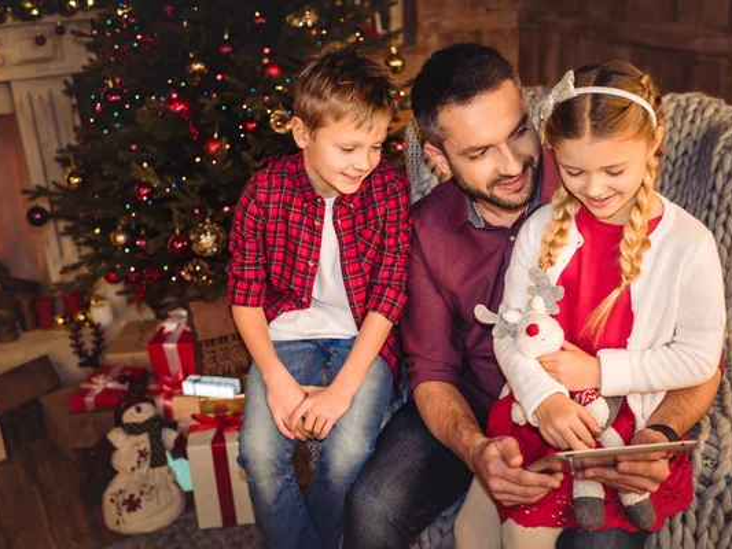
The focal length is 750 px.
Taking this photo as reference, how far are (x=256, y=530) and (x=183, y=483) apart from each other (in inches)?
15.2

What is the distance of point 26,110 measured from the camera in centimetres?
351

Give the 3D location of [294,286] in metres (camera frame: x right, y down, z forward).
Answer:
(-0.20, 0.03, 2.10)

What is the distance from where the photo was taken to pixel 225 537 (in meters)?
2.68

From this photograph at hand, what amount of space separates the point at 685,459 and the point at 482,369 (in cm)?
57

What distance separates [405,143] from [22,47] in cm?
203

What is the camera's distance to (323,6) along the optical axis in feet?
10.1

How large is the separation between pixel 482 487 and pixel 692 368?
53cm

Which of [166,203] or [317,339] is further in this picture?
[166,203]

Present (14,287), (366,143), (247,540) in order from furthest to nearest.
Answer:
(14,287) > (247,540) > (366,143)

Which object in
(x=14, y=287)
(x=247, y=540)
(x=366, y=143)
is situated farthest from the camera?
(x=14, y=287)

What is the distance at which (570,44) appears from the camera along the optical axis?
447 cm

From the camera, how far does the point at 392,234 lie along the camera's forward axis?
6.56 ft

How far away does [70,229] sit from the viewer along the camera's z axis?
3.10 m

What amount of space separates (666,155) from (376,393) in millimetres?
1076

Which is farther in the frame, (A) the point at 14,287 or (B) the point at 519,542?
(A) the point at 14,287

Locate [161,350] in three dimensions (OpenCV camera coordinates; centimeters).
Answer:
(-84, 31, 309)

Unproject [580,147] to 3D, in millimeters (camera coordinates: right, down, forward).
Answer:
(427, -253, 1479)

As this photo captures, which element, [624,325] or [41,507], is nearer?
[624,325]

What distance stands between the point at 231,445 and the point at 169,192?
942mm

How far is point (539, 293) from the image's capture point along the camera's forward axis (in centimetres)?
159

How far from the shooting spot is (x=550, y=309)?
1.58 m

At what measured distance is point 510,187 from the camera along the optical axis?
1804 mm
